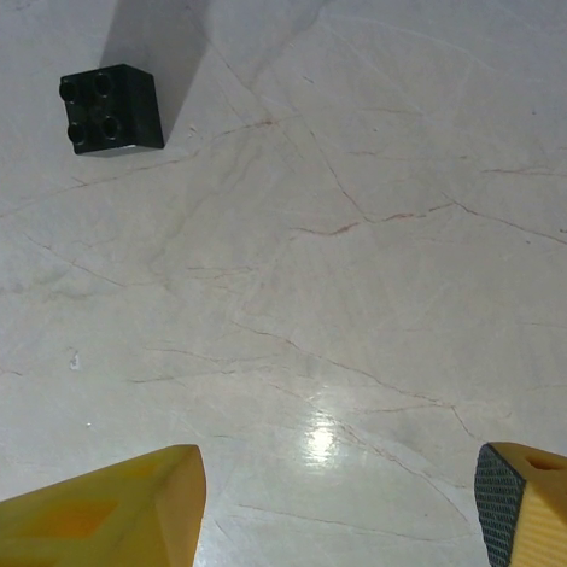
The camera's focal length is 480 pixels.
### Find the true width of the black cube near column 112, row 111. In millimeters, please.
36 millimeters, roughly.

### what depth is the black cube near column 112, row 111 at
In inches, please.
Around 7 inches.

